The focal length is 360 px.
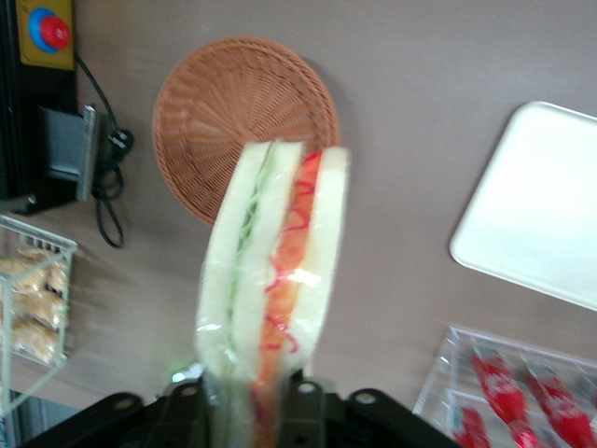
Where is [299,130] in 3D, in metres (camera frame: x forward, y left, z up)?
(0.565, 0.002, 0.154)

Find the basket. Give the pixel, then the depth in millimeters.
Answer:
(245,122), 576 millimeters

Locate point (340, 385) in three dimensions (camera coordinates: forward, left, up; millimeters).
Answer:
(723, -78, -315)

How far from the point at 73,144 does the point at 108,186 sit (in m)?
0.099

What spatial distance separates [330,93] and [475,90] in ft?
0.688

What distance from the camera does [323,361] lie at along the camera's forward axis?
2.336 feet

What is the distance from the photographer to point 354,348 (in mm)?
691

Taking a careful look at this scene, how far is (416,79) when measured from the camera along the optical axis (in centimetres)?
52.9

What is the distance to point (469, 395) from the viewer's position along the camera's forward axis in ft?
2.114

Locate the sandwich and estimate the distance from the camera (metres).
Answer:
(273, 279), 0.138 metres

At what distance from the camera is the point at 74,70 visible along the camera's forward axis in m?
0.600

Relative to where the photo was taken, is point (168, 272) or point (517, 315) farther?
point (168, 272)

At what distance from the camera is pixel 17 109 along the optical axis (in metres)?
0.514

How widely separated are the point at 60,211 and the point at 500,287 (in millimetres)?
822

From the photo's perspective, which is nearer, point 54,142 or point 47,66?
point 47,66

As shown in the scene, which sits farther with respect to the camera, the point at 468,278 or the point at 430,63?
the point at 468,278

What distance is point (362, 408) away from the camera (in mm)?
108

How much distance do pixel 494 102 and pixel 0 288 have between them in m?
0.817

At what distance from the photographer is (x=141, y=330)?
764mm
